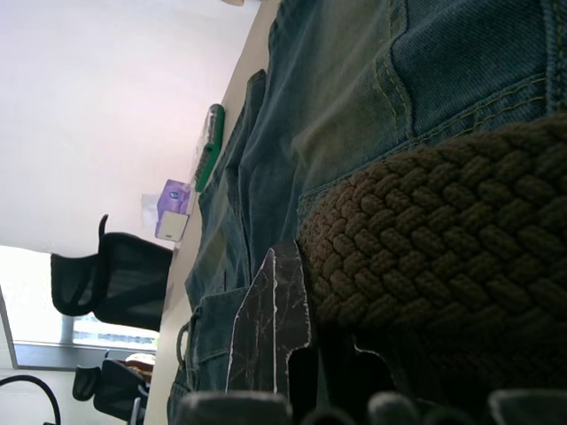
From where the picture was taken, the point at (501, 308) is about 0.056 m away.
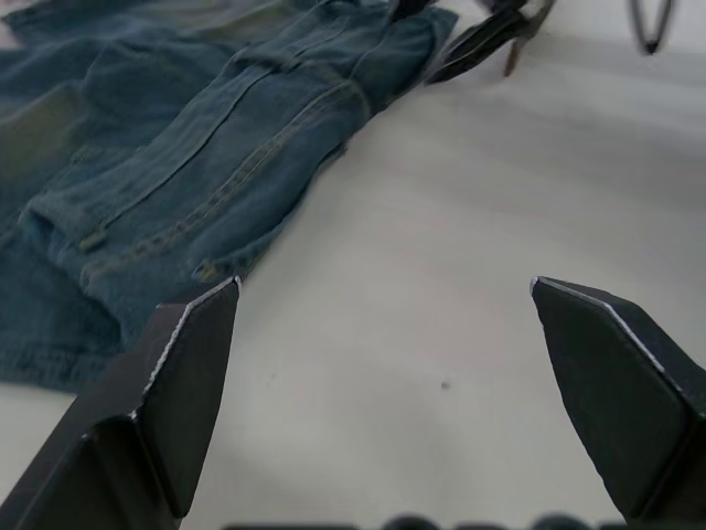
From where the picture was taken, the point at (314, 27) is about 0.424 m away.
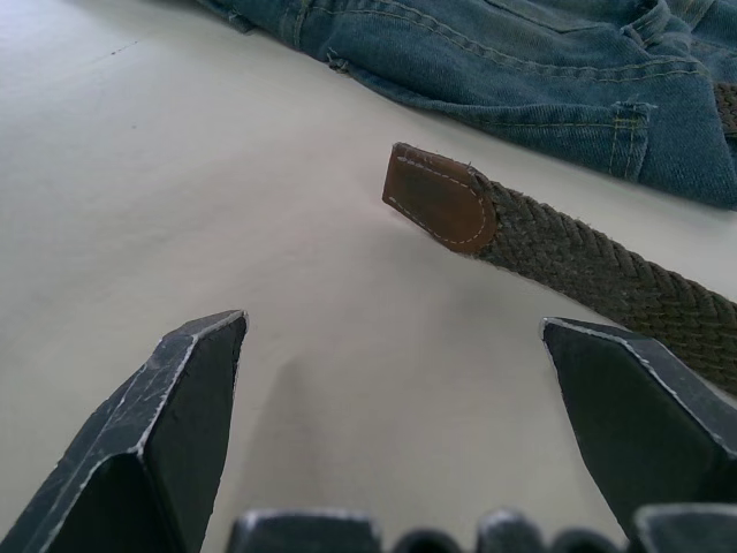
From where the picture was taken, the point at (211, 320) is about 0.094 m away.
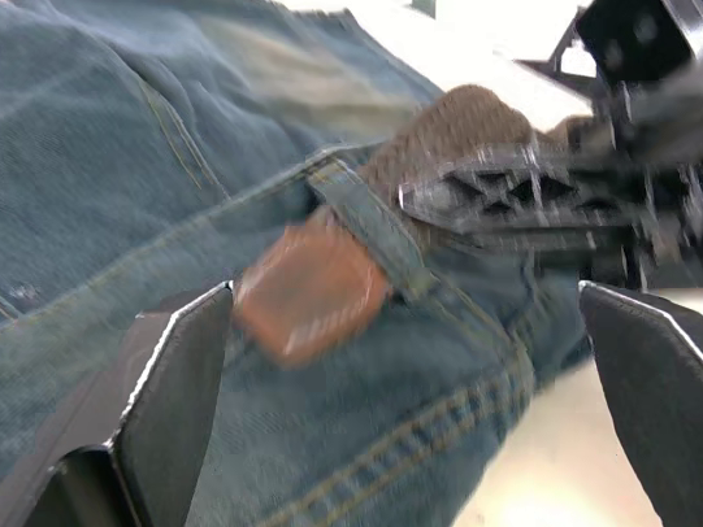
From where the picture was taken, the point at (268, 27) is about 0.405 m away.
